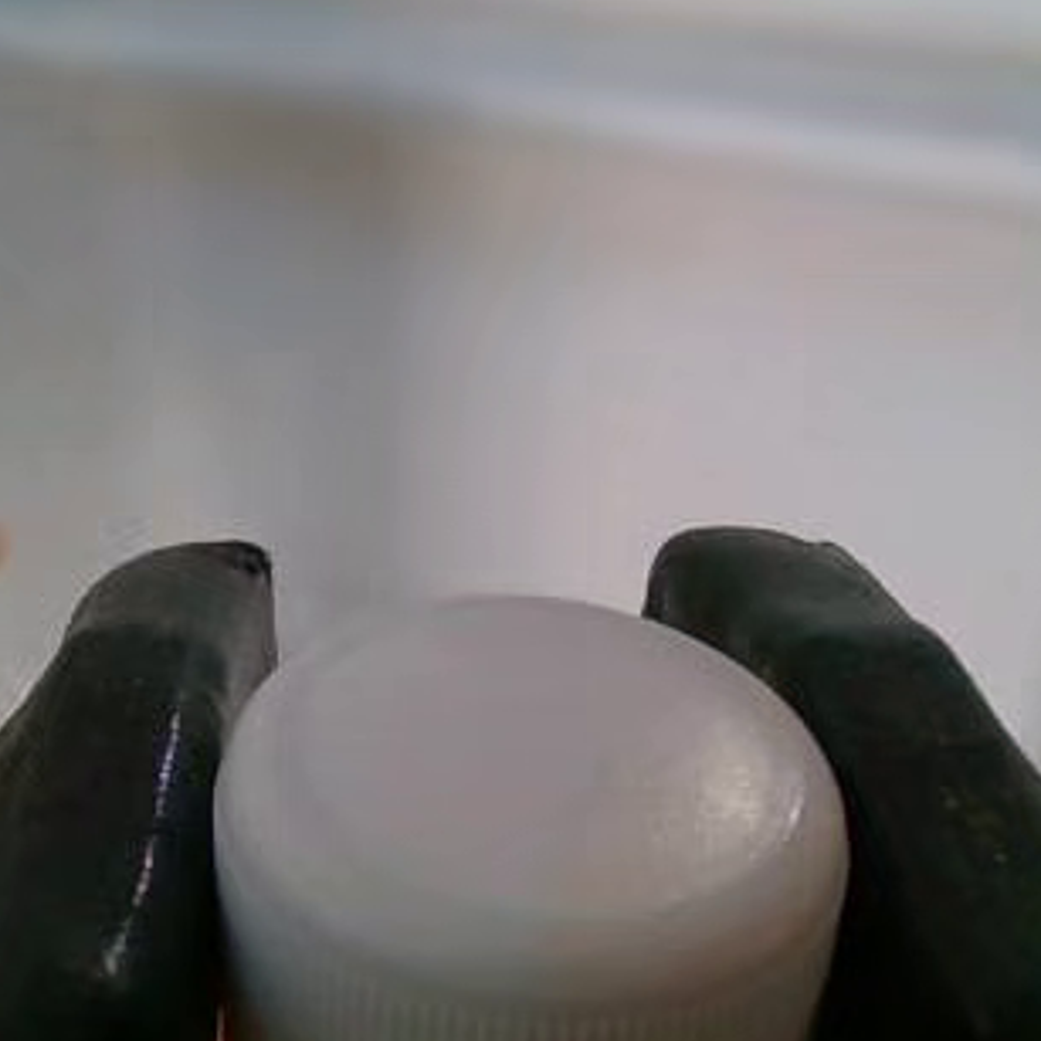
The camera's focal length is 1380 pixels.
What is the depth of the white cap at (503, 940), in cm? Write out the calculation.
Real size ~ 2.6 cm
Endpoints: (232, 940), (832, 940)
Apparent size = 832 - 232 = 600 px
Depth = focal length * real size / apparent size = 1380 * 2.6 / 600 = 6.0 cm
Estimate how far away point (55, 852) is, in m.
0.061
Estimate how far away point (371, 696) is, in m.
0.068
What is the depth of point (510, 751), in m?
0.065
